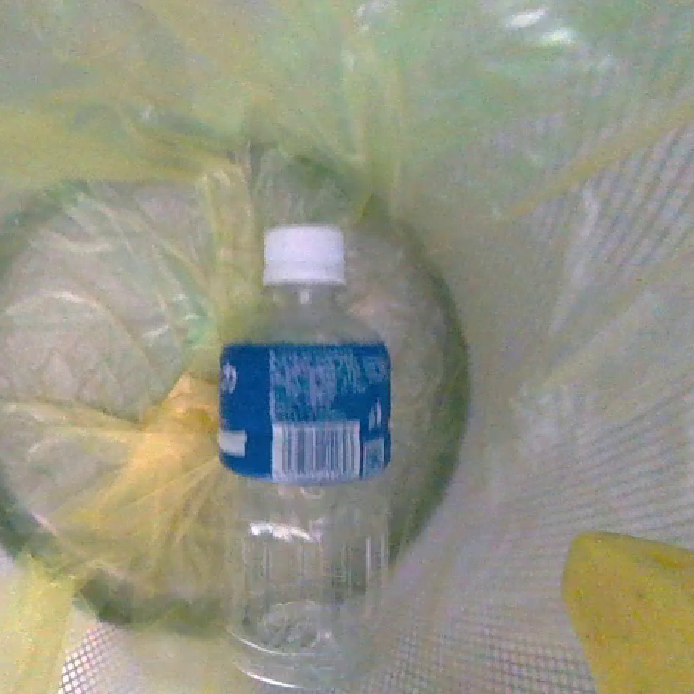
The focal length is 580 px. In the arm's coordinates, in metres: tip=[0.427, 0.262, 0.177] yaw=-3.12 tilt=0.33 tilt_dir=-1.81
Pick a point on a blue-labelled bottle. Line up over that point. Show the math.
Blue-labelled bottle: pixel (304, 442)
Spot straight below the gripper: (245, 403)
Offset right in the image ≈ 0.019 m
Offset up in the image ≈ -0.011 m
Image right, in the arm's axes = (cos(yaw), sin(yaw)) = (cos(-3.12), sin(-3.12)) = (-1.000, -0.022)
Image up, in the arm's axes = (-sin(yaw), cos(yaw)) = (0.022, -1.000)
Move = offset right × image right + offset up × image up = 0.019 × (-1.000, -0.022) + (-0.011) × (0.022, -1.000) = (-0.019, 0.011) m
Goal = tip + move = (0.427, 0.262) + (-0.019, 0.011) = (0.408, 0.273) m
Distance to move = √((-0.019)² + 0.011²) = 0.022 m
Already lined up (within 0.02 m)? 0.022 ≥ 0.02, so no
